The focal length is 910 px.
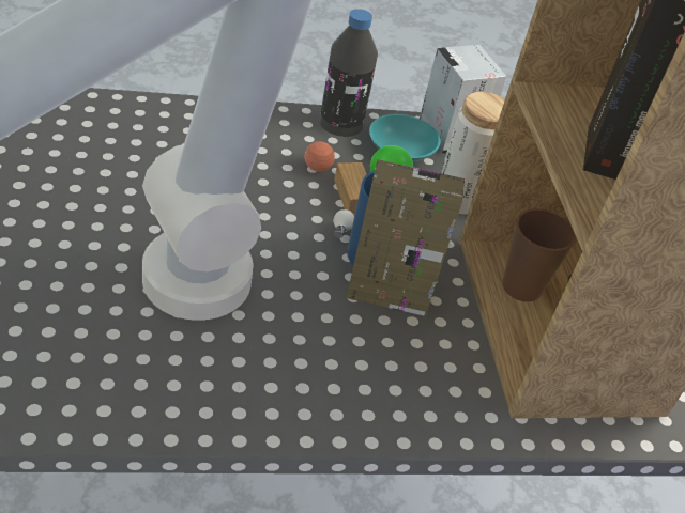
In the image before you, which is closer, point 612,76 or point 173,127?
point 612,76

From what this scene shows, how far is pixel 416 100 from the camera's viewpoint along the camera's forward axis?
2690 millimetres

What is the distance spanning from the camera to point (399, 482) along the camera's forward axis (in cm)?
174.3

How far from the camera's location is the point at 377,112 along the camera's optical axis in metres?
1.327

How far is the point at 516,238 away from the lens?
3.368ft

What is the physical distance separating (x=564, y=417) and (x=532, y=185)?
0.281m

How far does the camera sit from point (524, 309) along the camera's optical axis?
3.500 ft

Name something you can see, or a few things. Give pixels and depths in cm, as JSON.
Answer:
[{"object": "bowl", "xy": [406, 135], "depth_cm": 128.8}, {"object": "cup", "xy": [533, 259], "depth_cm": 101.9}, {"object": "bulb", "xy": [343, 222], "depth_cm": 111.1}, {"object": "bottle", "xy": [349, 77], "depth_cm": 120.5}]

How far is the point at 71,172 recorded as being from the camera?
113.4 centimetres

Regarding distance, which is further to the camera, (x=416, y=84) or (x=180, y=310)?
(x=416, y=84)

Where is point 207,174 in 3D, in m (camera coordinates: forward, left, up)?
(0.889, 0.132, 0.080)

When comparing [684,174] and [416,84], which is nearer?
[684,174]

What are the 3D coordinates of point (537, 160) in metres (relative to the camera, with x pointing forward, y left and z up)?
(1.058, -0.227, 0.112)

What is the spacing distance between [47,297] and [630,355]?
2.016 feet

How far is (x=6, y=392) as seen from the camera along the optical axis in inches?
35.04

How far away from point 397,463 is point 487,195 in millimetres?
353

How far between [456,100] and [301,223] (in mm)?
279

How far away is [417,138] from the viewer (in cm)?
128.4
